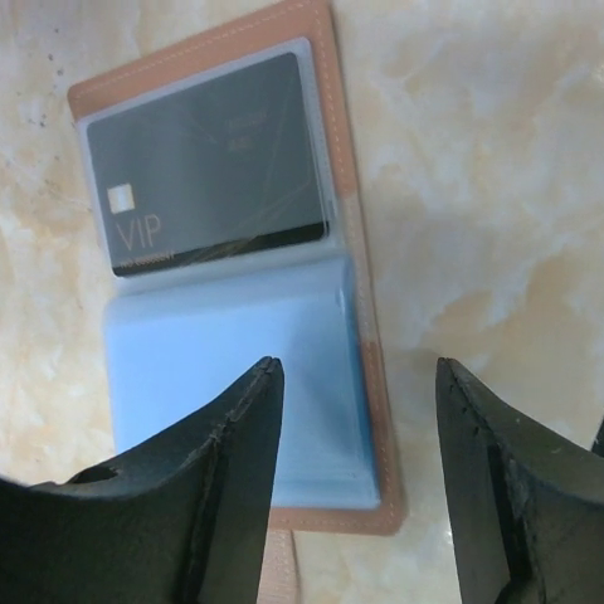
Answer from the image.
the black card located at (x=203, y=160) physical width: 5.4 cm
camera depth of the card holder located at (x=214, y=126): 16.6 cm
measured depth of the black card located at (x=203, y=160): 16.9 cm
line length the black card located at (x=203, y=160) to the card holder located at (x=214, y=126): 1.1 cm
